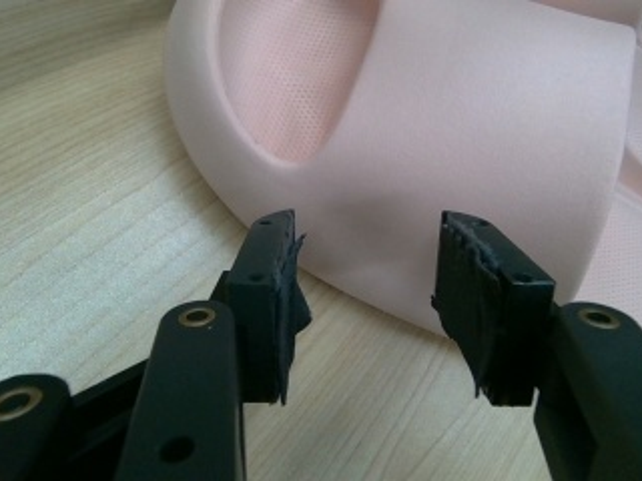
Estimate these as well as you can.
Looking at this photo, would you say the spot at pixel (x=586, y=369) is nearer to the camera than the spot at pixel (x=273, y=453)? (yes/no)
yes

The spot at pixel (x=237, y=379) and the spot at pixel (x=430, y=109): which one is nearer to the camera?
Going with the spot at pixel (x=237, y=379).

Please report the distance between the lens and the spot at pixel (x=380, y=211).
109 millimeters from the camera.

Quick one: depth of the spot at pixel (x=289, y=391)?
Approximately 138 millimeters.

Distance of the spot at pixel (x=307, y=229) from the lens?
The camera is 128 millimeters from the spot at pixel (x=307, y=229).

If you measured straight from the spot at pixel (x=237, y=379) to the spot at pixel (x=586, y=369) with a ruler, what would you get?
I get 49 millimeters.

